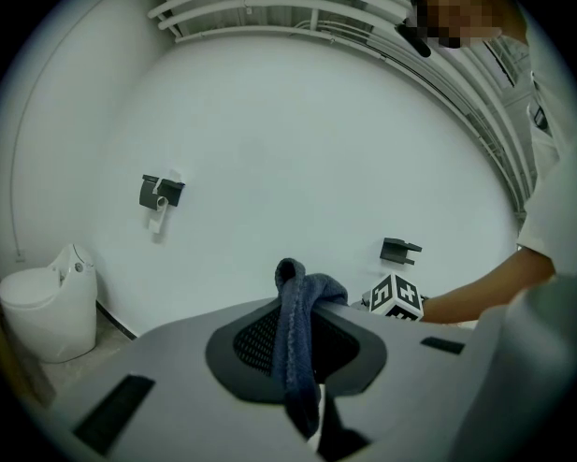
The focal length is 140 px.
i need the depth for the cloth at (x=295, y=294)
8.8 cm

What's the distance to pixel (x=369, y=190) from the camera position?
58.0 cm

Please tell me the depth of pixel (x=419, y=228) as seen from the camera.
59.7 cm

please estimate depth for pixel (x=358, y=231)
57.6 cm

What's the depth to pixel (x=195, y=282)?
54.3 cm

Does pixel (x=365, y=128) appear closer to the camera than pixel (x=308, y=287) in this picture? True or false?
False

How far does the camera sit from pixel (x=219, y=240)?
54.9 cm

